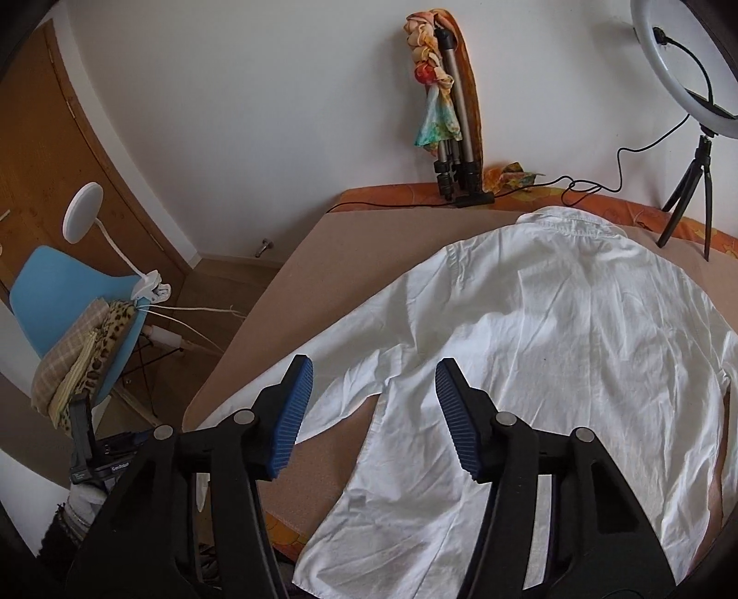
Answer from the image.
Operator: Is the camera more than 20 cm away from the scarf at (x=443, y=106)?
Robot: yes
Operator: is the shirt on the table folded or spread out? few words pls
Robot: spread out, not folded
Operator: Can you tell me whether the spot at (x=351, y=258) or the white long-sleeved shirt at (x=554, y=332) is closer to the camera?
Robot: the white long-sleeved shirt
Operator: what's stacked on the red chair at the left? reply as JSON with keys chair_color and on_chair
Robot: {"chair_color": "blue, not red", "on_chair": "patterned cushions or folded fabric"}
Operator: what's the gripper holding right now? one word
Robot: nothing
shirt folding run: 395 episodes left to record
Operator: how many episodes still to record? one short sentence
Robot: There are 395 episodes left to record.
